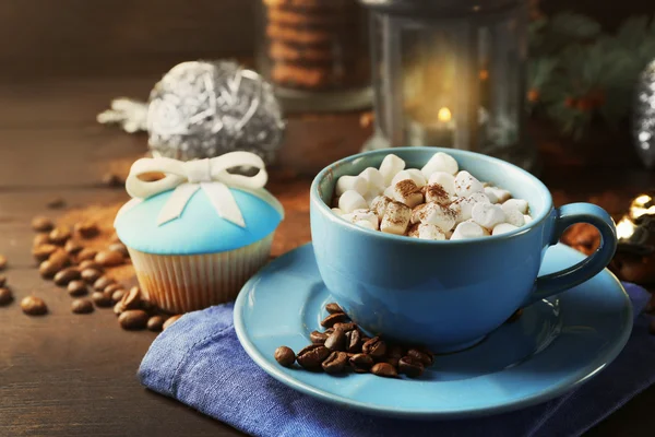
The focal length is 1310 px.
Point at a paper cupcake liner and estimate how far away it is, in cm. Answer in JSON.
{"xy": [198, 275], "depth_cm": 57.7}
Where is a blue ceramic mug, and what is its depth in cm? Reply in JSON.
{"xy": [445, 270], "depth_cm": 48.7}
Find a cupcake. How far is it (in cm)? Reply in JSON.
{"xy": [197, 228], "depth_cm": 57.2}
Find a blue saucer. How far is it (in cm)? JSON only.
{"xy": [454, 376], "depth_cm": 49.8}
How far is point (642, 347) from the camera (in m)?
0.534
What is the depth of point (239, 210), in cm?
58.3
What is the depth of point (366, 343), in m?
0.512
